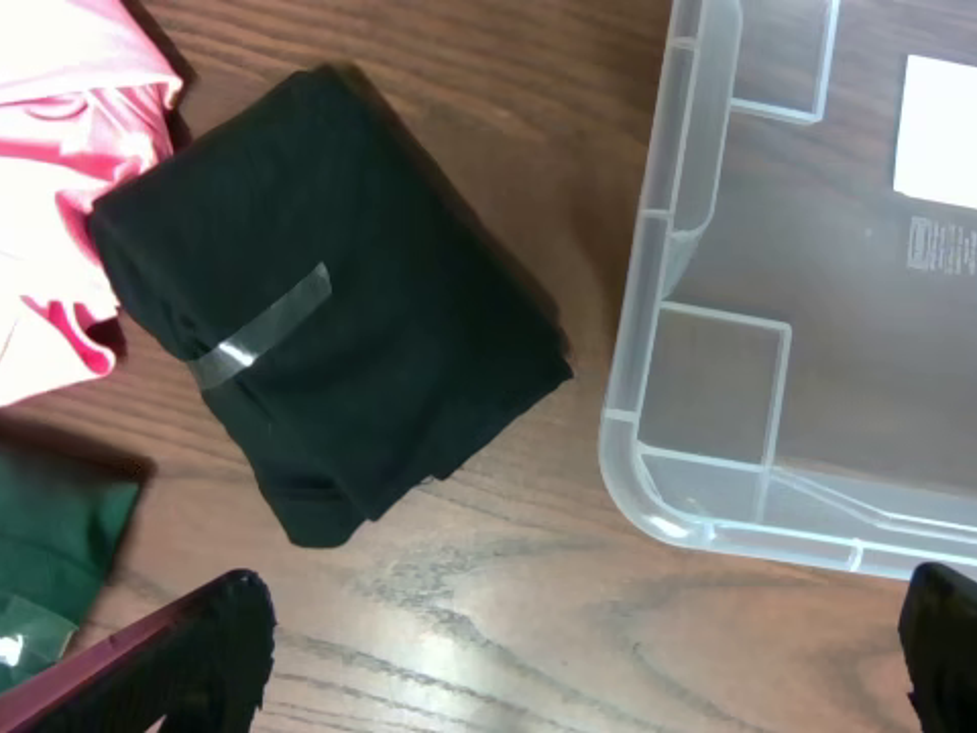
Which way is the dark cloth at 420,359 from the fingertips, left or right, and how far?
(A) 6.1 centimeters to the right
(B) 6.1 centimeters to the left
B
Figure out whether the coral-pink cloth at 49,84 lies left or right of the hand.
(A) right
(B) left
B
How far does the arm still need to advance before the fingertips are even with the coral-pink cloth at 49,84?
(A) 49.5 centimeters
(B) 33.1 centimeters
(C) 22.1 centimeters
C
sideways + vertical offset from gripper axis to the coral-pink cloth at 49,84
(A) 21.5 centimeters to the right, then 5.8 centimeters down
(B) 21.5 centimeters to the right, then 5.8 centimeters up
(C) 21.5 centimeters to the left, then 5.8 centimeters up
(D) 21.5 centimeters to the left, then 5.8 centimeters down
C
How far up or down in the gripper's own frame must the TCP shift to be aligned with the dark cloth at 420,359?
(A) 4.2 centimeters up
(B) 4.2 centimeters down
B
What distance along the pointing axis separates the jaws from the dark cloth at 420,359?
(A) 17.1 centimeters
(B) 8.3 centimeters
A
